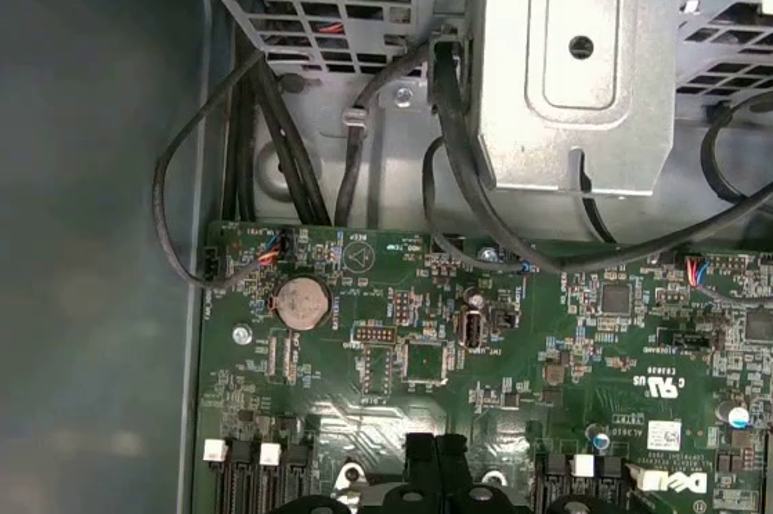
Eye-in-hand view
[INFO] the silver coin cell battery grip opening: 0.9 inches
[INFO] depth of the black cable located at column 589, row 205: 8.6 inches
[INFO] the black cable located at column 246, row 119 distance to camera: 9.0 inches
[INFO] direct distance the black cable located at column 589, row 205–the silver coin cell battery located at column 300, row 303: 4.7 inches
